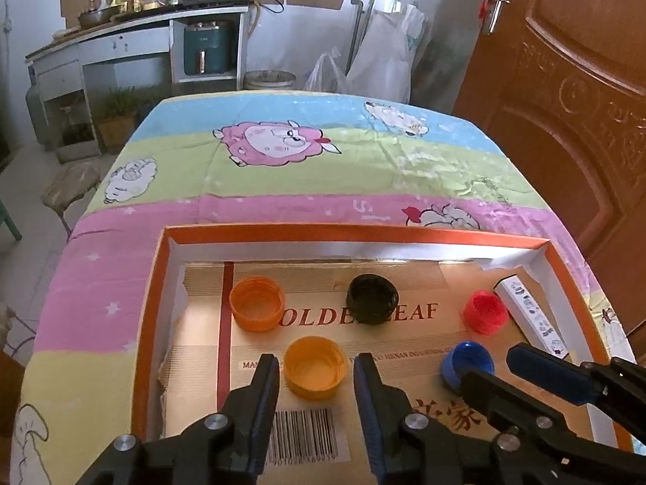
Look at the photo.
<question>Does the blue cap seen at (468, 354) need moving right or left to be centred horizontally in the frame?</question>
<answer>left</answer>
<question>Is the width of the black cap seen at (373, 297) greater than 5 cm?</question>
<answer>no</answer>
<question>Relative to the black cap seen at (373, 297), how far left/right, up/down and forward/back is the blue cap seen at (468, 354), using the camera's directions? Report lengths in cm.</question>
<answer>5.3 to the right, 3.2 down, 1.9 back</answer>
